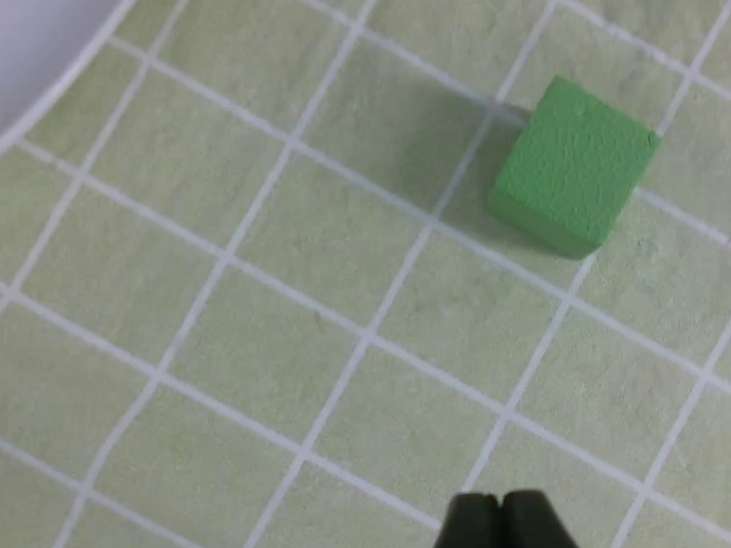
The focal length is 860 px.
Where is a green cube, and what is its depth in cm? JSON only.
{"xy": [571, 174], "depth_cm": 23.1}
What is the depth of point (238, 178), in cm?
26.2
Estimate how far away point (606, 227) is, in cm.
23.2
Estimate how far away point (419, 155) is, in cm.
26.5
